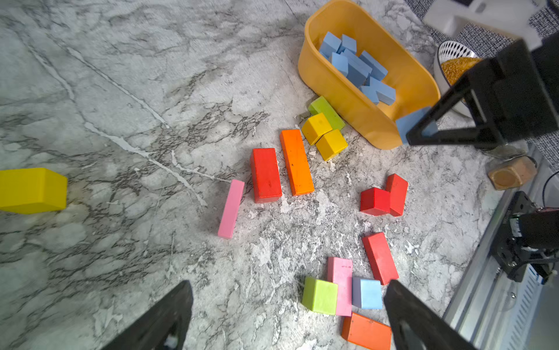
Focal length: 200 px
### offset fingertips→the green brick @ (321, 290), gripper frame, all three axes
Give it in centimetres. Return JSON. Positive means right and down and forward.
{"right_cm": 3.8, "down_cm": 10.9, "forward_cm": 7.5}

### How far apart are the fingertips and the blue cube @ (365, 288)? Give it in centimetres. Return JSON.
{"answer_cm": 17.6}

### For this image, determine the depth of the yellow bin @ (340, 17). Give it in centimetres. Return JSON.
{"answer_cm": 34.1}

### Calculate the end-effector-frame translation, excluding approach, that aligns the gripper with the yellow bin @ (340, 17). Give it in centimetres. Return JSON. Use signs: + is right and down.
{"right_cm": 9.6, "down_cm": -16.7}

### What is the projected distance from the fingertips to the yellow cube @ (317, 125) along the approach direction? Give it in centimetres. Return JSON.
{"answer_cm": 21.4}

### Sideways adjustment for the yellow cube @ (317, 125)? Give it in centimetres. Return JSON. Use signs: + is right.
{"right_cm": 4.5}

